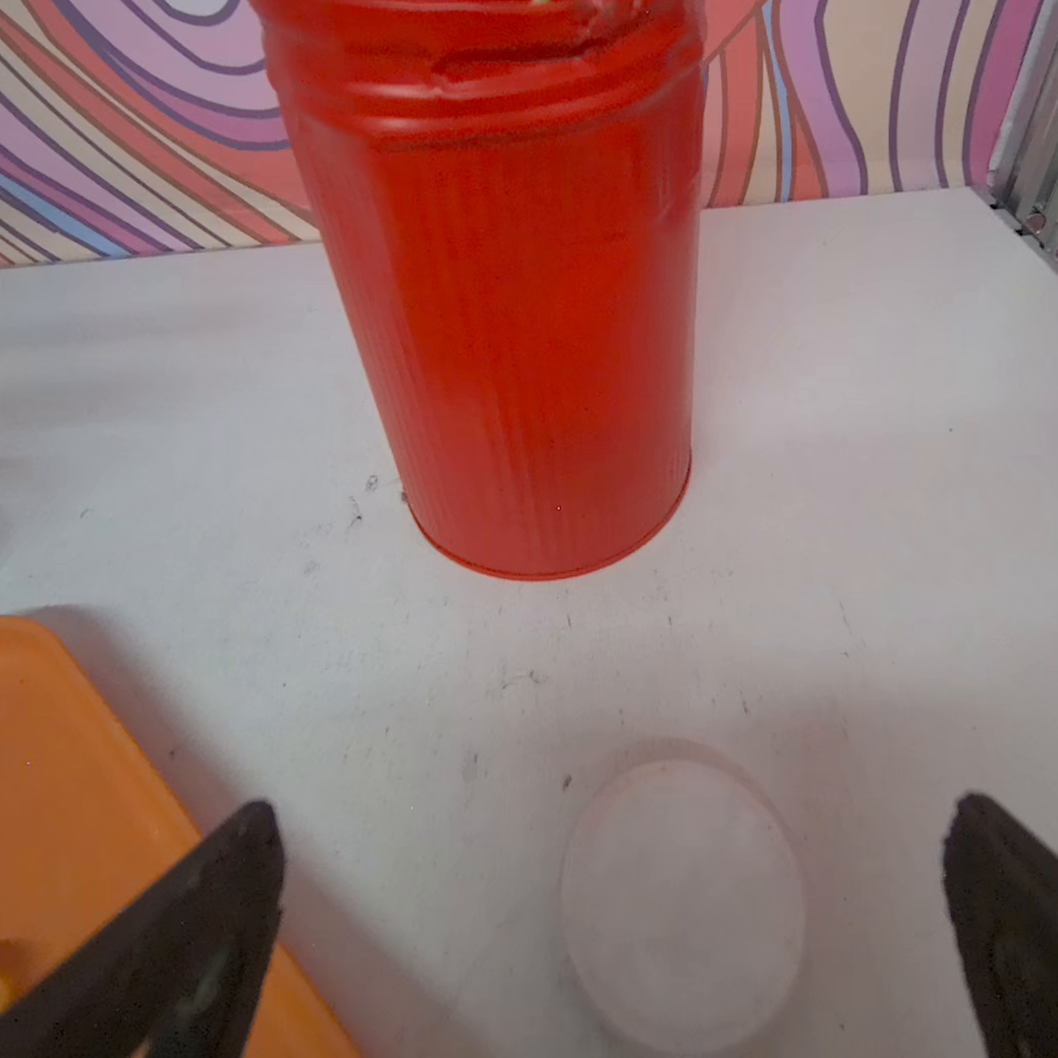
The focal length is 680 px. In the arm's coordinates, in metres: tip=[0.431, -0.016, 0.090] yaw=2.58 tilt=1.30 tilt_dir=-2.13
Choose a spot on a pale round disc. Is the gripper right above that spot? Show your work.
Pale round disc: pixel (681, 902)
Where the gripper would land: (628, 972)
Gap right in the picture ~ 0.011 m
Gap up in the picture ~ 0.012 m
Picture right, in the arm's axes = (cos(yaw), sin(yaw)) = (cos(2.58), sin(2.58)) = (-0.846, 0.533)
Picture up, in the arm's axes = (-sin(yaw), cos(yaw)) = (-0.533, -0.846)
Move = gap right * picture right + gap up * picture up = 0.011 * (-0.846, 0.533) + 0.012 * (-0.533, -0.846) = (-0.016, -0.004) m
Target = tip + move = (0.431, -0.016) + (-0.016, -0.004) = (0.415, -0.020) m
Distance to move = sqrt((-0.016)**2 + (-0.004)**2) = 0.016 m
Lined up (within 0.02 m)? 0.016 < 0.02, so yes
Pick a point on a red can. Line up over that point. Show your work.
Red can: pixel (523, 312)
Where the gripper would land: (628, 972)
Gap right in the picture ~ -0.024 m
Gap up in the picture ~ 0.101 m
Picture right, in the arm's axes = (cos(yaw), sin(yaw)) = (cos(2.58), sin(2.58)) = (-0.846, 0.533)
Picture up, in the arm's axes = (-sin(yaw), cos(yaw)) = (-0.533, -0.846)
Move = gap right * picture right + gap up * picture up = -0.024 * (-0.846, 0.533) + 0.101 * (-0.533, -0.846) = (-0.034, -0.098) m
Target = tip + move = (0.431, -0.016) + (-0.034, -0.098) = (0.397, -0.114) m
Distance to move = sqrt((-0.034)**2 + (-0.098)**2) = 0.104 m
Lined up before moving (within 0.02 m)? 0.104 >= 0.02, so no
